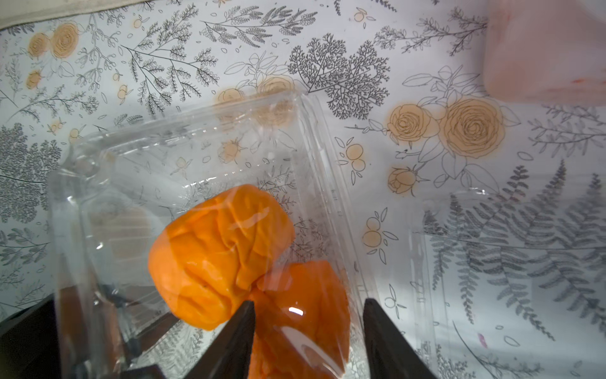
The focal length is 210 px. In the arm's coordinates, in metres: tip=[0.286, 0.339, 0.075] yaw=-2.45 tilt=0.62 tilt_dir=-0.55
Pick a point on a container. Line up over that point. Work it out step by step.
Container: at (133, 177)
Going straight down, the gripper lands at: (309, 307)
Gap right in the picture ≈ -0.183 m
Gap up in the picture ≈ 0.074 m
Picture right, in the arm's axes = (cos(yaw), sin(yaw)) = (cos(-2.45), sin(-2.45)) = (-0.770, -0.638)
Picture up, in the arm's axes = (-sin(yaw), cos(yaw)) = (0.638, -0.770)
Move = gap right × picture right + gap up × picture up = -0.183 × (-0.770, -0.638) + 0.074 × (0.638, -0.770) = (0.188, 0.060) m
Goal = tip + move = (0.286, 0.339) + (0.188, 0.060) = (0.474, 0.399) m
Length of the move = √(0.188² + 0.060²) = 0.197 m
Lined up to begin with (within 0.02 m)? 0.197 ≥ 0.02, so no
